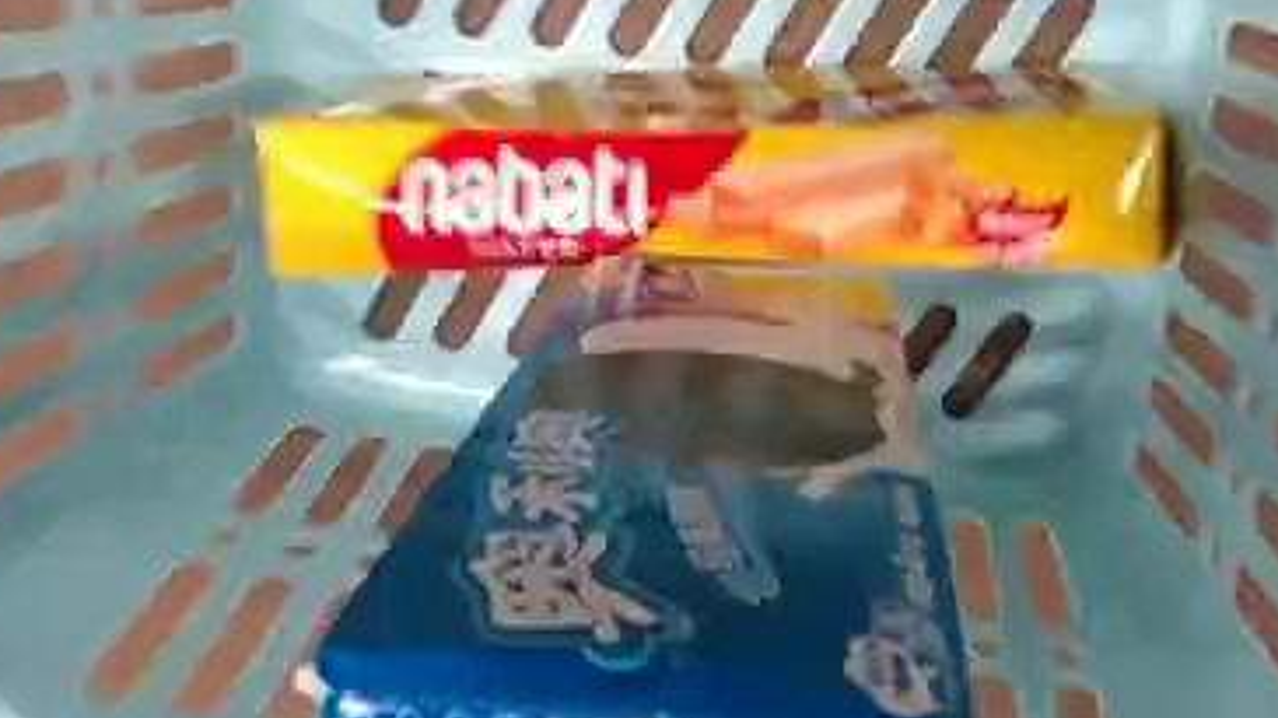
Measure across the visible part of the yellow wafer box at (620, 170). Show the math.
True size ≈ 19.9 cm
Edge pixels: (261, 174), (1167, 166)
Size in the image = sqrt((1167 - 261)^2 + (174 - 166)^2) = 906 px
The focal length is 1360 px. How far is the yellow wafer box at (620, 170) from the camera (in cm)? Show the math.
Distance from the camera = focal length * true size / size in the image = 1360 * 19.9 / 906 = 29.9 cm
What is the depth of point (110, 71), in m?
0.309
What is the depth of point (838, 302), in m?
0.209
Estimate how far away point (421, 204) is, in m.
0.301
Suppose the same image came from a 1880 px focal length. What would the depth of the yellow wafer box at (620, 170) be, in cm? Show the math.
Distance from the camera = focal length * true size / size in the image = 1880 * 19.9 / 906 = 41.3 cm
